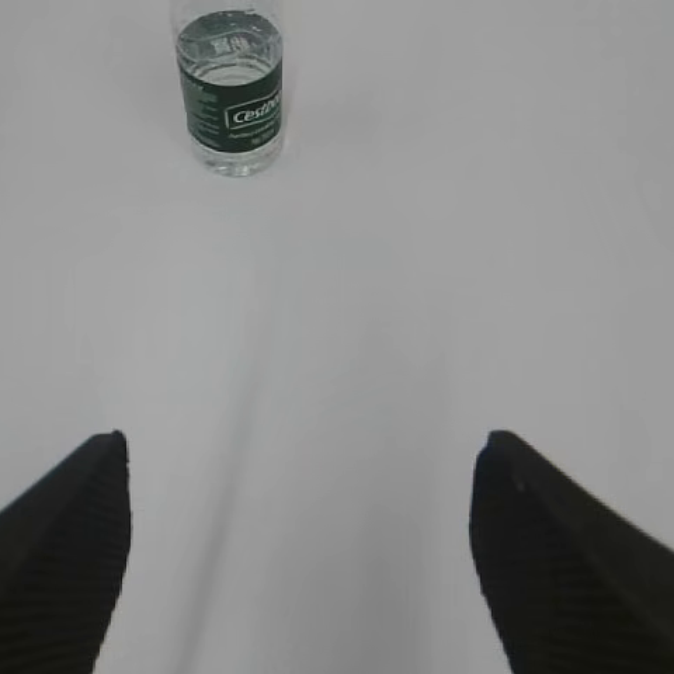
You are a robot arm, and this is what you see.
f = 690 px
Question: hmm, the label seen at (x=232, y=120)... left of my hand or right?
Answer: Left

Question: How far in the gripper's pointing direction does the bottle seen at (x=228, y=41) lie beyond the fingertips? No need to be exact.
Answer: 0.29 m

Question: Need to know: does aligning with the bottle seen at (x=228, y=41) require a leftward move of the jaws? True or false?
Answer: True

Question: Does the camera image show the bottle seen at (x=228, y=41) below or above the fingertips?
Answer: Above

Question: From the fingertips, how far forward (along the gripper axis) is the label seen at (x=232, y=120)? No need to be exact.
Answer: 0.31 m

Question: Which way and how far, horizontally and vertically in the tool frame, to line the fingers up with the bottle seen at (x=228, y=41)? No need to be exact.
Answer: Left by 0.03 m, up by 0.05 m

